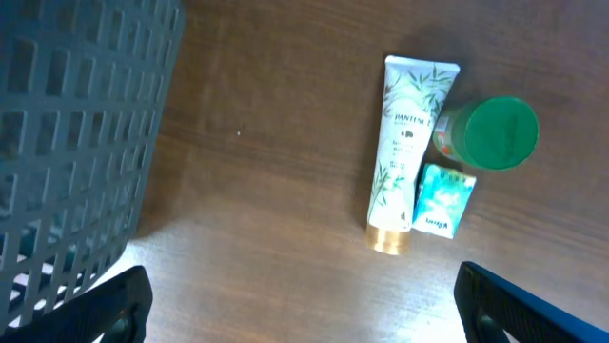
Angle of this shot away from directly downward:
9°
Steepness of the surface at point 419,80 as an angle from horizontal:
25°
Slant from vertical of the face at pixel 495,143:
89°
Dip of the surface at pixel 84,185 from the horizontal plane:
83°
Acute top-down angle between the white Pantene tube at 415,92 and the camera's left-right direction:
79°
